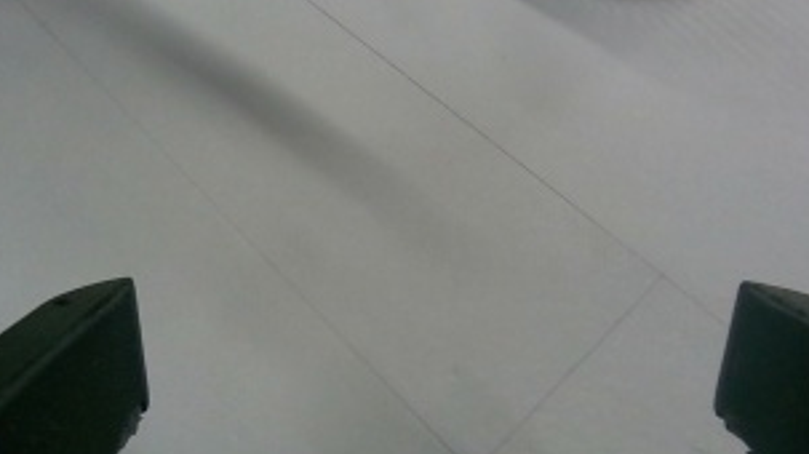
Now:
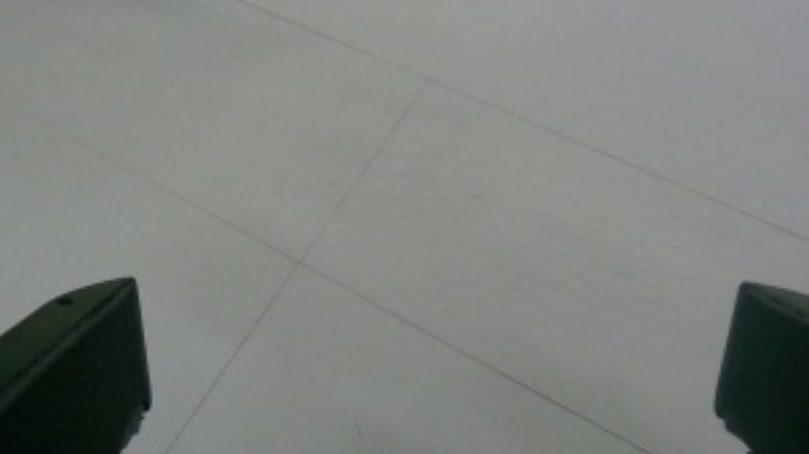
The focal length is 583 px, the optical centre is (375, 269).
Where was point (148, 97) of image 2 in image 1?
[332, 202]
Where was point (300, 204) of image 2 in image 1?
[483, 391]
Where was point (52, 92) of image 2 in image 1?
[228, 165]
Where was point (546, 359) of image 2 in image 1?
out of view
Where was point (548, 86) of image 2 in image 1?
hidden
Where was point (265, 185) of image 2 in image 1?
[446, 354]
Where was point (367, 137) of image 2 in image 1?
[575, 326]
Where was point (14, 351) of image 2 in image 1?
on the gripper
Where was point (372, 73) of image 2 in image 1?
[593, 244]
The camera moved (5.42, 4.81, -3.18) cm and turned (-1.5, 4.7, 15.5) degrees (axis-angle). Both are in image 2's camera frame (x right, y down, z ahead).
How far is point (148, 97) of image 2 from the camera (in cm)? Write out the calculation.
Same point in image 1: (332, 202)
Lens distortion: small
Corrected for the turn = (332, 202) rotated by (1.5, -4.7, -15.5) degrees = (265, 206)
Shift in x = 265 − 148 = 117 px
Pixels from centre = 265 − 375 = -110 px
Depth = (focal length × move right − pixels from centre × move ahead) / shift = (583 × 5.42 − (-110) × (-3.18)) / 117 = (3159.86 − 349.8) / 117 = 2810.06 / 117 = 24.0 cm
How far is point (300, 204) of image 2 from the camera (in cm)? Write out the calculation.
Same point in image 1: (483, 391)
Lens distortion: small
Corrected for the turn = (483, 391) rotated by (1.5, -4.7, -15.5) degrees = (460, 348)
Shift in x = 460 − 300 = 160 px
Pixels from centre = 460 − 375 = 85 px
Depth = (focal length × move right − pixels from centre × move ahead) / shift = (583 × 5.42 − 85 × (-3.18)) / 160 = (3159.86 − (-270.3)) / 160 = 3430.16 / 160 = 21.4 cm
